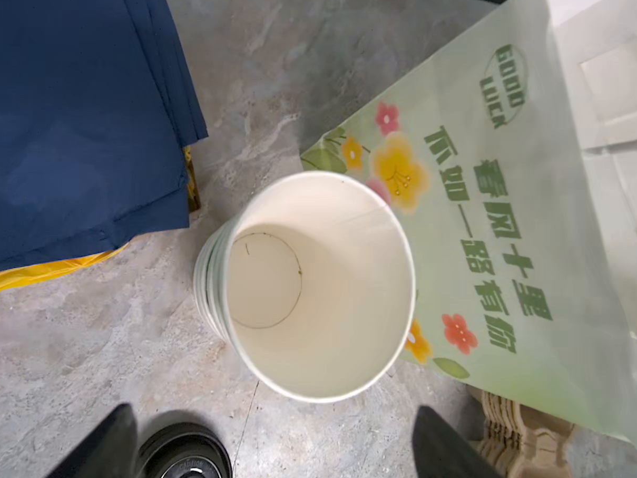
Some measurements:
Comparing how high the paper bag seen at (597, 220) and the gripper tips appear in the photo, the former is higher.
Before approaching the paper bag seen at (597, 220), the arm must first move 0.138 m right and 0.020 m up.
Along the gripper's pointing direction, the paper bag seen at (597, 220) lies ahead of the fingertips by 0.069 m.
